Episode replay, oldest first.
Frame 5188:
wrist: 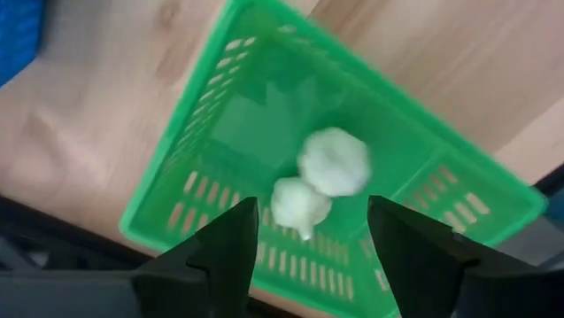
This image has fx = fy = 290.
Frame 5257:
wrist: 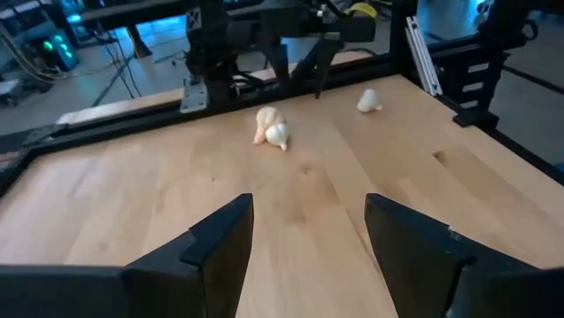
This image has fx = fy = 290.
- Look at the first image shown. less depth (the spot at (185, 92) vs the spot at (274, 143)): The spot at (185, 92).
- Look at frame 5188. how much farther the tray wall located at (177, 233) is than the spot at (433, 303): 0.068 m.
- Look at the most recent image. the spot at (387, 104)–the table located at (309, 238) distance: 0.303 m.
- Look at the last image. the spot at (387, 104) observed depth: 0.493 m.
